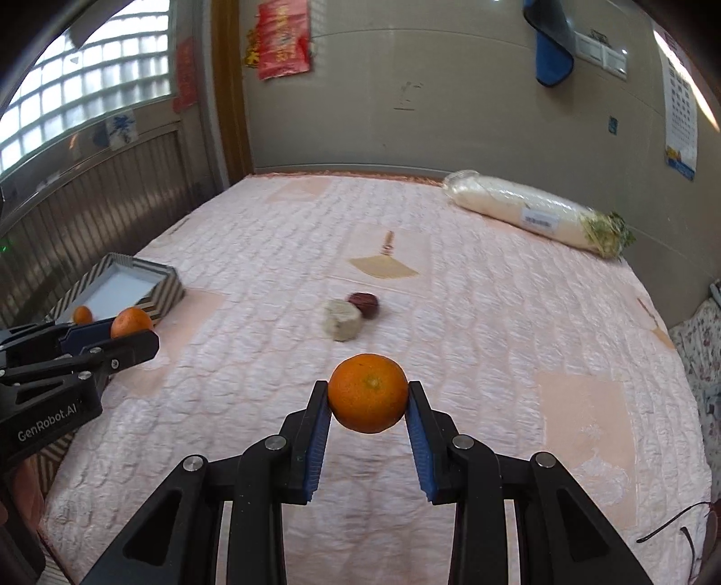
Prompt: State how much farther from the camera the surface at <337, 403> is than the surface at <309, 488>. Measure in mm.
Response: 39 mm.

Prompt: How far is the surface at <337, 403> away from the surface at <358, 116>, in mm?
Response: 730 mm.

Prompt: The surface at <358, 116> is it farther from camera than the surface at <362, 278>? True or false?
Response: True.

Prompt: What's the camera depth reading for the surface at <277, 450>, in mm?
Response: 75 mm.

Prompt: Quick one: depth of the surface at <191, 125>, in mm?
Response: 492 mm.

